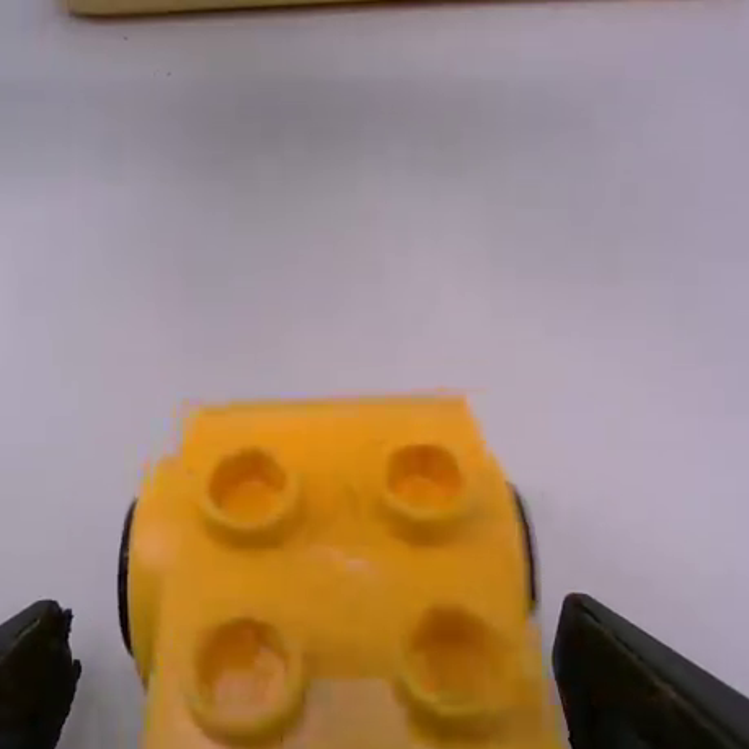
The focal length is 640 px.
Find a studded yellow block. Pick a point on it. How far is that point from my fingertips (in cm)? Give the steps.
Where the fingertips would meet: at (313, 633), depth ≈ 9.5 cm
Studded yellow block: at (333, 632), depth ≈ 6.6 cm
Ahead = object depth - fingertip depth = 6.6 - 9.5 = -2.9 cm
Right of the fingertips ≈ 0.2 cm
Down from the fingertips ≈ -1.1 cm
Distance = sqrt(ahead^2 + right^2 + down^2) = sqrt((-2.9)^2 + 0.2^2 + (-1.1)^2) = 3.1 cm
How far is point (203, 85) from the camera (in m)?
0.25
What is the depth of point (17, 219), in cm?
19.5
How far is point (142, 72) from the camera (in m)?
0.26
